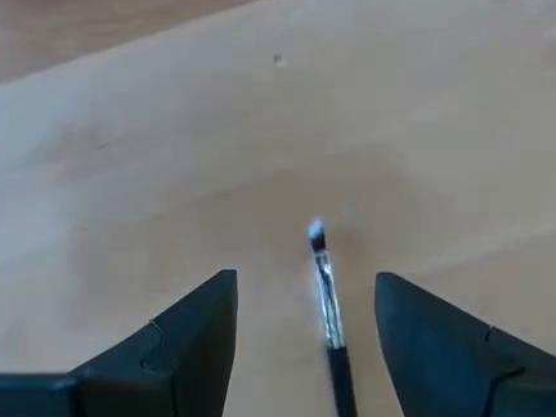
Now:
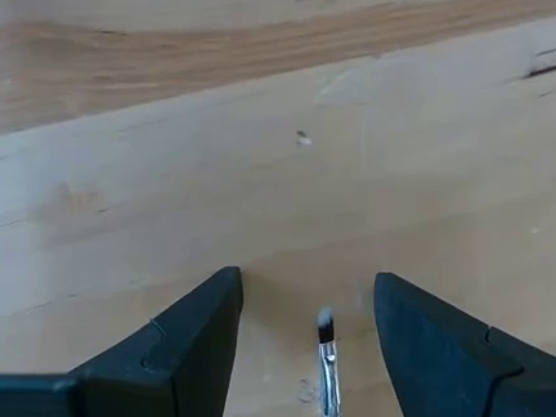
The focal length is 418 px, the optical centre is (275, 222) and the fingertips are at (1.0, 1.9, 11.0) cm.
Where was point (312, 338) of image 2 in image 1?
[306, 250]
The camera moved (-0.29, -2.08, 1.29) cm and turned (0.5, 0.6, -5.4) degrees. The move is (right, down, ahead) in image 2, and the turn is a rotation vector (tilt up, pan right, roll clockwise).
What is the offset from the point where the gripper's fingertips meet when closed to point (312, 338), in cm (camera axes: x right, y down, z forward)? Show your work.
Match in image 1: (306, 250)
Lens distortion: small
Without the rotation = (306, 250) rotated by (-0.5, -0.6, 5.4) degrees = (299, 256)
Disparity in y = 256 - 338 = -82 px
Pixels from centre = 256 - 222 = 34 px
Depth = (focal length * move down - pixels from centre * move ahead) / disparity = (418 * (-2.08) - 34 * 1.29) / (-82) = (-869.44 - 43.86) / (-82) = -913.3 / (-82) = 11.1 cm
Right of the camera = (x - centre x) * depth / focal length = (312 - 275) * 11.1 / 418 = 1.0 cm
Down from the camera = (y - centre y) * depth / focal length = (338 - 222) * 11.1 / 418 = 3.1 cm
From the fingertips = (right, down, depth) - fingertips = (1.0, 3.1, 11.1) - (1.0, 1.9, 11.0) = (0.0, 1.2, 0.1) cm
If I closed now, would that point be between the fingertips? maybe
